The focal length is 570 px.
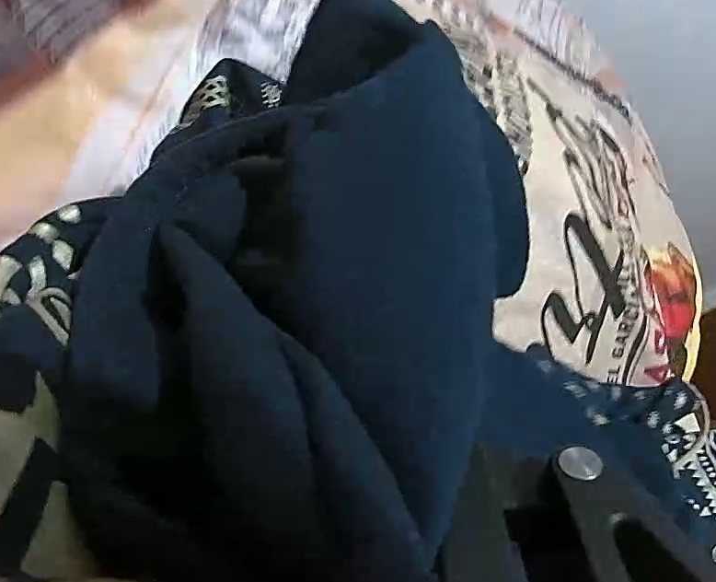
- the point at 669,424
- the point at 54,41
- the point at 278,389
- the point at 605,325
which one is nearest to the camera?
the point at 278,389

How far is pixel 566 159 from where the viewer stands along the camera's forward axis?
0.36m

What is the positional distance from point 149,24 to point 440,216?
9.23 inches

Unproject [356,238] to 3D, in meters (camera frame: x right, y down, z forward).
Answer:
(0.000, -0.009, 0.091)

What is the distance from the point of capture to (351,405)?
0.266 ft

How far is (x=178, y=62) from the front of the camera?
26.9cm

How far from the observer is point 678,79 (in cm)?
144.4

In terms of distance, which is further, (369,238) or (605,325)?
(605,325)

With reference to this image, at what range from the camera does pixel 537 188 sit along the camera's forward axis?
1.099 ft

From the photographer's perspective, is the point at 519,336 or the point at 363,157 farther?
the point at 519,336

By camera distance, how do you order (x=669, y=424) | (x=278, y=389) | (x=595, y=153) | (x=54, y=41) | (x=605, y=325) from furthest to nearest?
(x=595, y=153) > (x=605, y=325) > (x=669, y=424) > (x=54, y=41) > (x=278, y=389)

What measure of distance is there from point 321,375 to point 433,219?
0.108 ft

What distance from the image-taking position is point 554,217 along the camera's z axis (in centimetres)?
34.0

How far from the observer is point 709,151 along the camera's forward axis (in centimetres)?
162.7

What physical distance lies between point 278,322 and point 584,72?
0.64 meters

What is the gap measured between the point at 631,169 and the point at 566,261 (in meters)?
0.28

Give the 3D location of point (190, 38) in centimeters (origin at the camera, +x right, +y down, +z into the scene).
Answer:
(-8.8, -13.4, 27.1)

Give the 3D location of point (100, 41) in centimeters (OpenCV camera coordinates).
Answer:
(-12.7, -12.0, 23.9)

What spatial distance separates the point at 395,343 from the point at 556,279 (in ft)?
0.93

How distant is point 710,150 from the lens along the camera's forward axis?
162.1 centimetres

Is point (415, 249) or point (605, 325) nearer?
point (415, 249)

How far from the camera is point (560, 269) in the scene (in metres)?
0.34

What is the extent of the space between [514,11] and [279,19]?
0.38m
